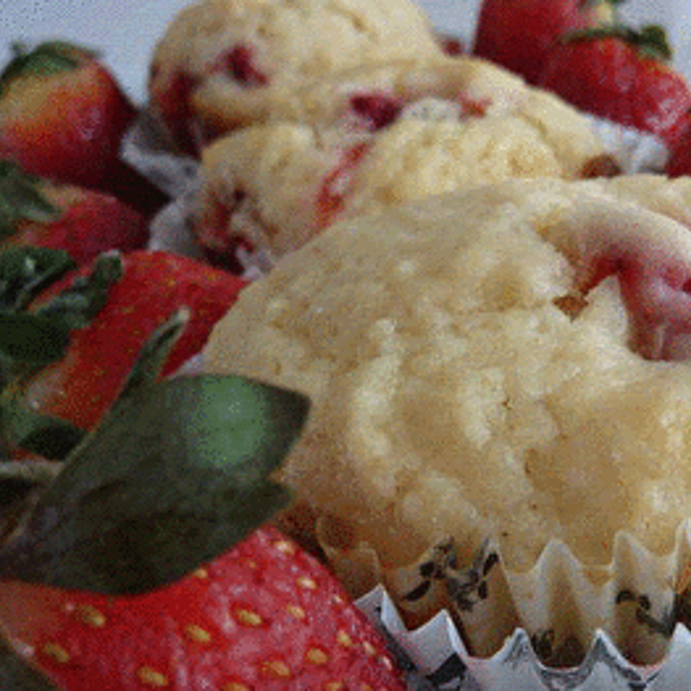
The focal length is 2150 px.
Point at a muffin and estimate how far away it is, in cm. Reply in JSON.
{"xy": [563, 403], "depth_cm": 22.0}
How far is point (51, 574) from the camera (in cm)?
18.1
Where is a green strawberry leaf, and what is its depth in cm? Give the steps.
Position in the image: (161, 484)
Endpoints: (17, 576), (300, 395)
Apparent size = sqrt((300 - 17)^2 + (576 - 395)^2) = 336 px
Actual size: about 2.8 cm
Distance = focal length * actual size / apparent size = 2150 * 2.8 / 336 = 17.9 cm
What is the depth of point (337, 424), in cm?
22.2
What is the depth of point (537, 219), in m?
0.239
